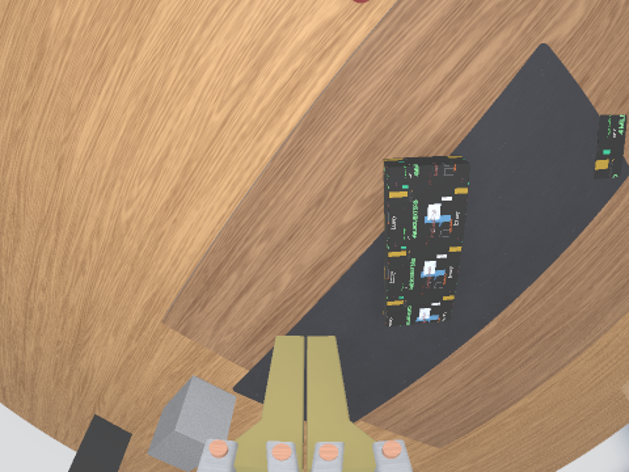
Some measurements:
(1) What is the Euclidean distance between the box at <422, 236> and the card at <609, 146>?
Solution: 29.0 cm
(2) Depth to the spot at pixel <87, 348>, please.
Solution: 190.1 cm
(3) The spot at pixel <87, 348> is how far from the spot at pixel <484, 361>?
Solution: 228.9 cm
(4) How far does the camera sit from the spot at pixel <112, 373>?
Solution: 201.0 cm
